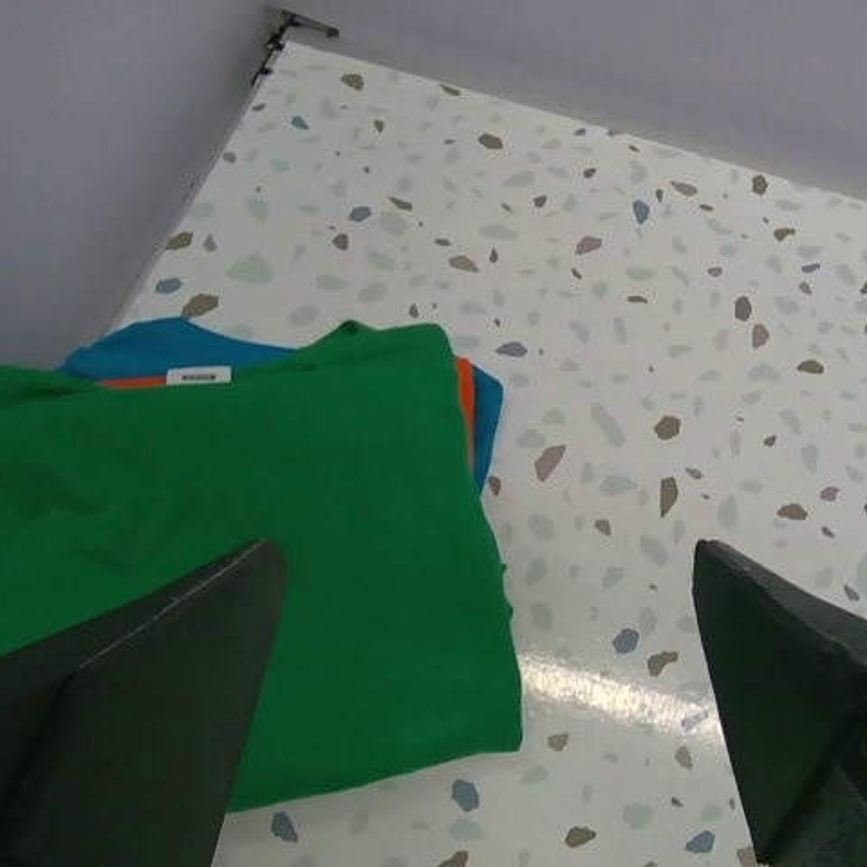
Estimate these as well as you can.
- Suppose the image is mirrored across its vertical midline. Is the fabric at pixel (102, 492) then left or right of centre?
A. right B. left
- A
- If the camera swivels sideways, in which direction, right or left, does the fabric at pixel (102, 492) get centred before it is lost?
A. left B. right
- A
